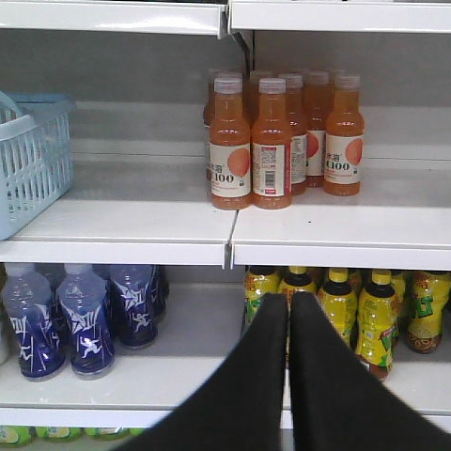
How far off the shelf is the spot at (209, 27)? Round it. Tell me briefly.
The spot at (209, 27) is 28 cm above the shelf.
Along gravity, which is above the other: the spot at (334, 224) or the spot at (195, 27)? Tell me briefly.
The one that's higher is the spot at (195, 27).
